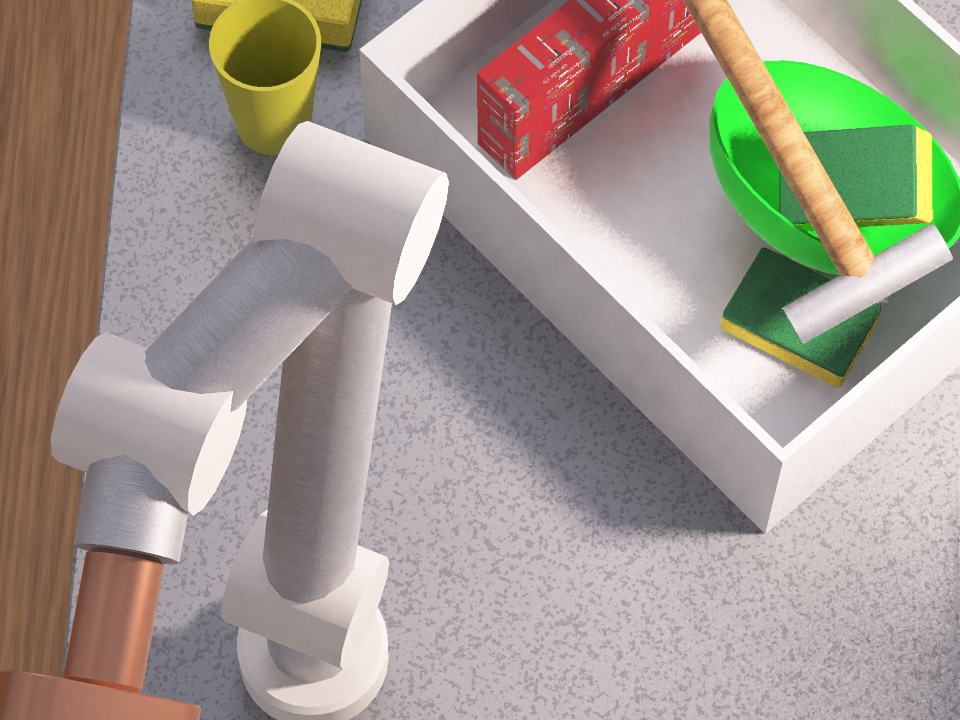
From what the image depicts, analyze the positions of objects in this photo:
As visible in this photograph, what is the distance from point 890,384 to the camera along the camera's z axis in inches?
77.22

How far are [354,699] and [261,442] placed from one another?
0.204m

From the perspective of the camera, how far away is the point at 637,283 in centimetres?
208.7

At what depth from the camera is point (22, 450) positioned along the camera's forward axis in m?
2.943

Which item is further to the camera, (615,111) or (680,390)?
(615,111)

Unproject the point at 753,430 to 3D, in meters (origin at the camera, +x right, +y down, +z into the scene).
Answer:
(0.171, 0.044, 1.913)

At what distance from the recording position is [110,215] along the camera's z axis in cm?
211.0

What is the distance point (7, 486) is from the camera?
292.7cm

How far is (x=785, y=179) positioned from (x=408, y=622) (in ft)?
1.234

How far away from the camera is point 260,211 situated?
157.5 cm

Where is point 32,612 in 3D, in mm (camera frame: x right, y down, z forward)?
(-420, 237, 2874)

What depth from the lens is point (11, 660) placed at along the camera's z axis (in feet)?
9.361

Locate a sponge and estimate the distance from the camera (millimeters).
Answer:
(776, 331), 2045 millimeters

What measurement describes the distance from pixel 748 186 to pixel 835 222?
0.217ft

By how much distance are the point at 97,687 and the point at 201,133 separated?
66.3 cm

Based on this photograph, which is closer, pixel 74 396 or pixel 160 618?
pixel 74 396

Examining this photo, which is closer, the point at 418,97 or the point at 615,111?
the point at 418,97

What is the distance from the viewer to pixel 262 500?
6.630 ft
